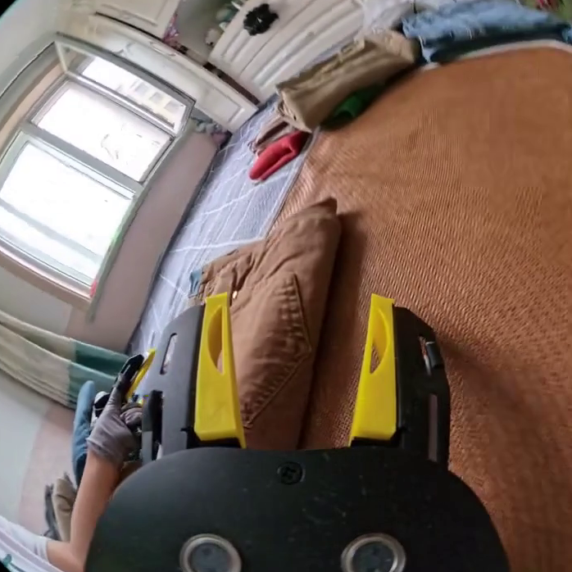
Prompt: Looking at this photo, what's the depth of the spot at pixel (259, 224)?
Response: About 25.6 inches

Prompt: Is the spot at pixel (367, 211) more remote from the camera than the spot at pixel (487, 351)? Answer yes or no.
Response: Yes

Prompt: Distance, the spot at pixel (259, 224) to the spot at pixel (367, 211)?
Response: About 14.8 inches

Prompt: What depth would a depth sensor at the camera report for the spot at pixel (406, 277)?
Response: About 9.7 inches

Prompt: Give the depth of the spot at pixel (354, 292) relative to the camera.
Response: About 11.6 inches

